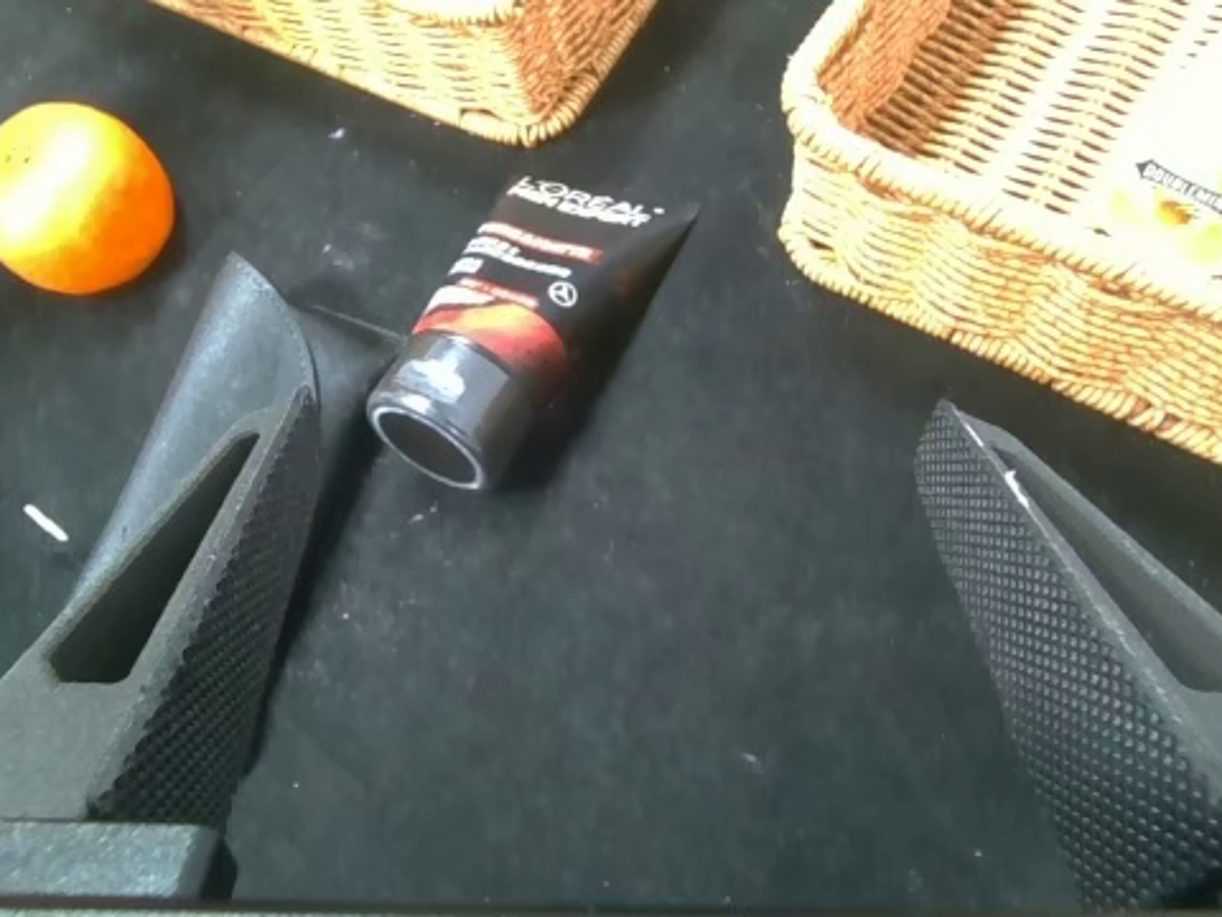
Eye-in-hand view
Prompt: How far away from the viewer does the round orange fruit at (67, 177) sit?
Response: ~31.6 cm

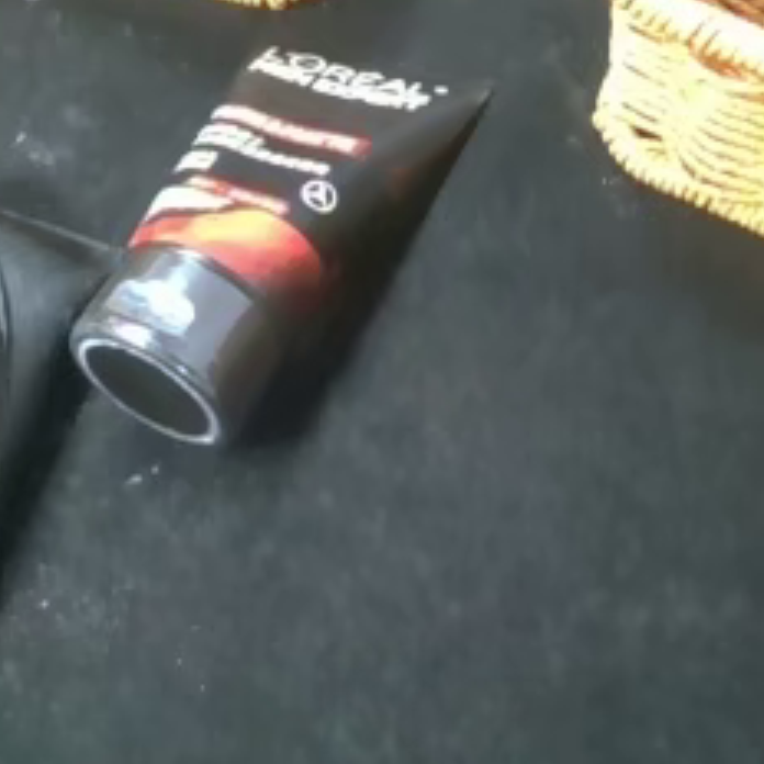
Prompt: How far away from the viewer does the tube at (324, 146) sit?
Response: ~28.5 cm

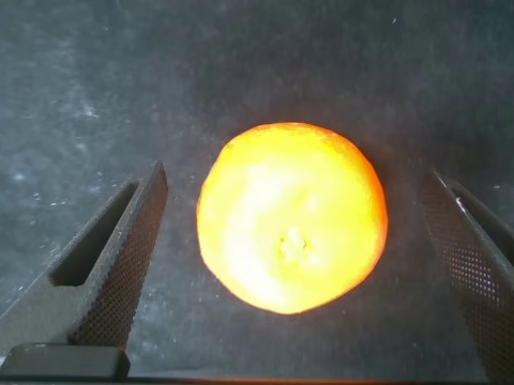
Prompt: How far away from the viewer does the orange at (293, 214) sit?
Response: ~11.3 cm

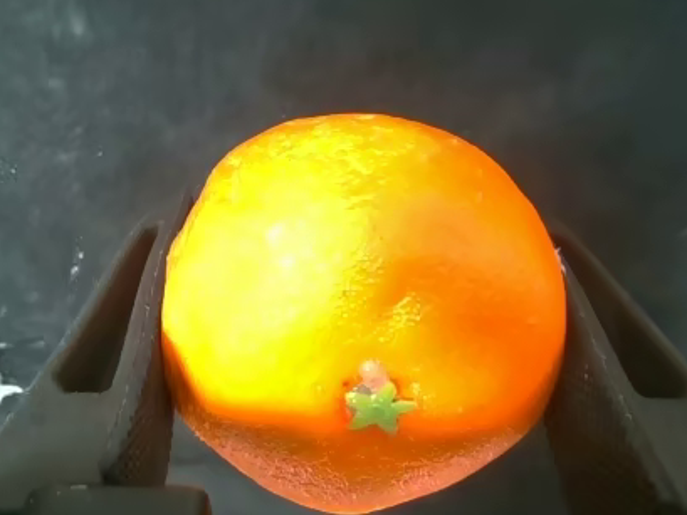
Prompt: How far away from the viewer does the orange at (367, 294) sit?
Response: ~8.1 cm

